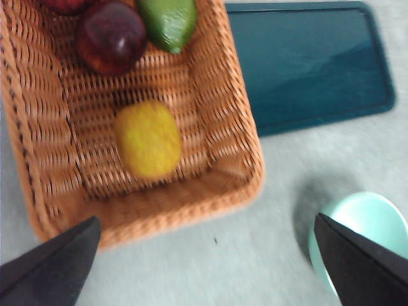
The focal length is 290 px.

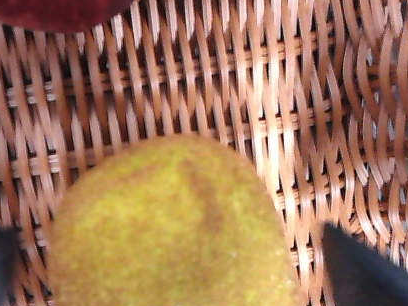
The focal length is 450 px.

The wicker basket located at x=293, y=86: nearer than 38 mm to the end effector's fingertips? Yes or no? No.
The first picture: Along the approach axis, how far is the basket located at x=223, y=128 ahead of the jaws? About 174 mm.
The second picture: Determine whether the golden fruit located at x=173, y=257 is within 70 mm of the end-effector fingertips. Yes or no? Yes.
